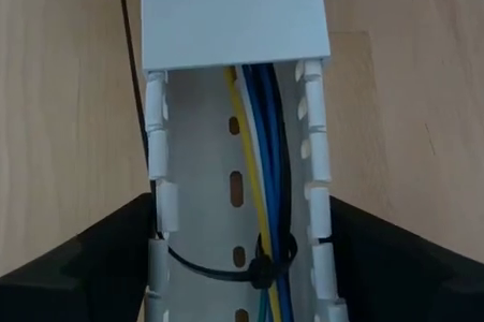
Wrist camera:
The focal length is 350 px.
Operator: How far the fingers are from the black ziptie near (264, 271)? No need to be exact.
Robot: 2 cm
